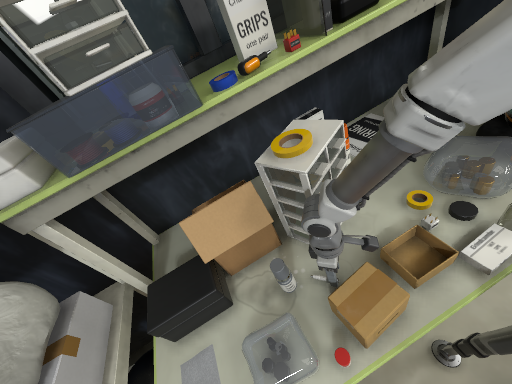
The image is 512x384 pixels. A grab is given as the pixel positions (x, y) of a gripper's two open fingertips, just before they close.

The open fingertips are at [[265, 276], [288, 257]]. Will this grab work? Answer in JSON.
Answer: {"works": true}

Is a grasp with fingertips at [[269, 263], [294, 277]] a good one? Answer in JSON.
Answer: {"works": true}

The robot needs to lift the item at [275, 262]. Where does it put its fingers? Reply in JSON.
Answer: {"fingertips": [[271, 278], [290, 265]]}

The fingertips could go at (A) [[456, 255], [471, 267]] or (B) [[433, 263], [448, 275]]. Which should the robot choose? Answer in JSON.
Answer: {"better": "B", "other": "finger_hits_object"}

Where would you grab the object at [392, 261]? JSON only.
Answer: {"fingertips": [[429, 264], [442, 281]]}

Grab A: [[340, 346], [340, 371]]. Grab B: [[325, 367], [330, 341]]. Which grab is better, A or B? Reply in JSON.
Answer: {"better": "A", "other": "slips"}

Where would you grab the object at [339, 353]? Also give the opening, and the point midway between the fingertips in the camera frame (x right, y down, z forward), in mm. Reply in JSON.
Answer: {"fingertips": [[332, 363], [354, 354]], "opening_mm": 51, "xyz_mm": [188, 357, 451]}

